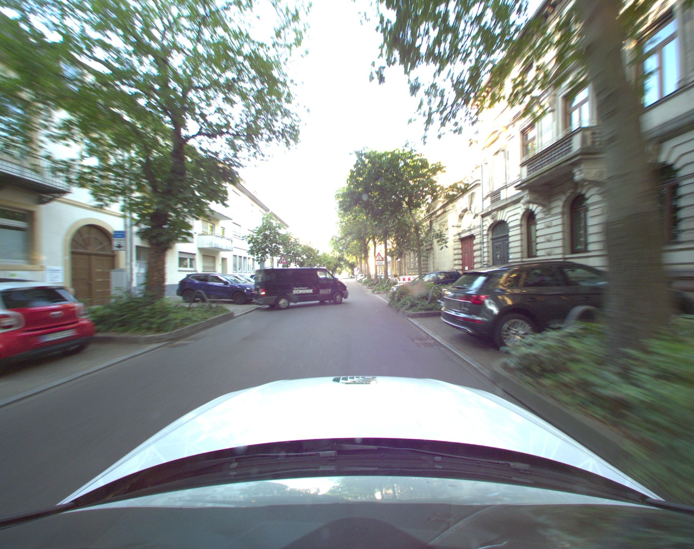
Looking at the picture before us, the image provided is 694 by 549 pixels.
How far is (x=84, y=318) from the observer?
5.66 m

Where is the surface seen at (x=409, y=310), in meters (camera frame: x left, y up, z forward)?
(-2.30, -1.29, 9.88)

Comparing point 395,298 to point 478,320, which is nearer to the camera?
point 478,320

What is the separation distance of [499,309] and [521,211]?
1058cm

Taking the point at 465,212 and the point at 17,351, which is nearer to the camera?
the point at 17,351

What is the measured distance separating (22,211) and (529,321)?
15756mm

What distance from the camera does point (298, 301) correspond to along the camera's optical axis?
13.2m

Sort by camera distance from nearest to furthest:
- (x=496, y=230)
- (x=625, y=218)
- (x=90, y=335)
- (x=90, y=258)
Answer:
(x=625, y=218) < (x=90, y=335) < (x=90, y=258) < (x=496, y=230)

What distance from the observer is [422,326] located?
7807 mm

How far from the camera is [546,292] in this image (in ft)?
16.3

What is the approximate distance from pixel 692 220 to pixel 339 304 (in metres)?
12.2

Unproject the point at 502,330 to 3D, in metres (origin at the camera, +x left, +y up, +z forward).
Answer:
(-2.82, -1.00, 4.82)

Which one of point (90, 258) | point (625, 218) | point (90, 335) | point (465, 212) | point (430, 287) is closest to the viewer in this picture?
point (625, 218)

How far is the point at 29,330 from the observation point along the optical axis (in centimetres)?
464

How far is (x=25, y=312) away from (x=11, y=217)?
33.5 feet

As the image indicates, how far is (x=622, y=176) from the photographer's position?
2779 millimetres

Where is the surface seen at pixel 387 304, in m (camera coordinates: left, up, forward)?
(-2.00, -1.46, 13.09)

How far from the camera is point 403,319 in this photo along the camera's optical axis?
31.0ft

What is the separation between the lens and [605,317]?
2.96 meters

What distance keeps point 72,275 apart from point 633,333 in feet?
54.5

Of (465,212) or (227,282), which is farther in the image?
(465,212)

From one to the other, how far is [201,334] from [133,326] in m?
1.59

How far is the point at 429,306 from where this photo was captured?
377 inches
